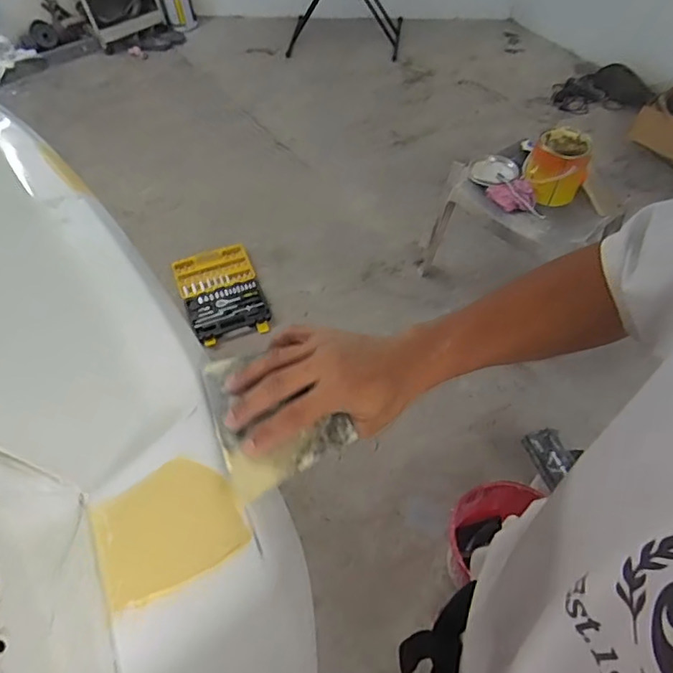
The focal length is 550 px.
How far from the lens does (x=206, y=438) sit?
0.434 meters

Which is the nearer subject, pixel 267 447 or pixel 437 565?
pixel 267 447

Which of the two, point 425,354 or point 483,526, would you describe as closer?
point 425,354

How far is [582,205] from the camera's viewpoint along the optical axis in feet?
5.364

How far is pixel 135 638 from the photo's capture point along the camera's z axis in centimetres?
33.0

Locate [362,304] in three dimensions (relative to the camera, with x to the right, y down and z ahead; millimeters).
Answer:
(95, -116, 2010)

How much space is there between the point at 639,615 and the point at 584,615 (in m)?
0.040

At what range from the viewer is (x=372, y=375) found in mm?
434

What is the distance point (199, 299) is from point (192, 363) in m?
1.558

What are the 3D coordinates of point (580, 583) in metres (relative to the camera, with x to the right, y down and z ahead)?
(0.150, 0.152, 0.342)

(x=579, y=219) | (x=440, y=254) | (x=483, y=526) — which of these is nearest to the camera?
(x=483, y=526)

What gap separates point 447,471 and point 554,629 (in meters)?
1.273

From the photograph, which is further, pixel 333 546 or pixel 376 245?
pixel 376 245

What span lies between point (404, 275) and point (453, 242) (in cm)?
22.2

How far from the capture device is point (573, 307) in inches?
19.39

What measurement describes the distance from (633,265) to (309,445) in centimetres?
28.9

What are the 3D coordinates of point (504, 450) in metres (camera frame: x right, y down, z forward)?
(0.527, 0.356, 1.737)

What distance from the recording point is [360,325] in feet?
6.558

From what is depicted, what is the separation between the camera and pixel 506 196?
1.626 metres

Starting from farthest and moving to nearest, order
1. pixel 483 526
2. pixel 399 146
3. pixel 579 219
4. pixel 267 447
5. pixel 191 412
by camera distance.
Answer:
pixel 399 146, pixel 579 219, pixel 483 526, pixel 191 412, pixel 267 447

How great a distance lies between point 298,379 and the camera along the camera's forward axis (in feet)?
1.415

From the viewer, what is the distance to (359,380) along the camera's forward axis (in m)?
0.431

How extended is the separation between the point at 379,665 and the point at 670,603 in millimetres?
1206
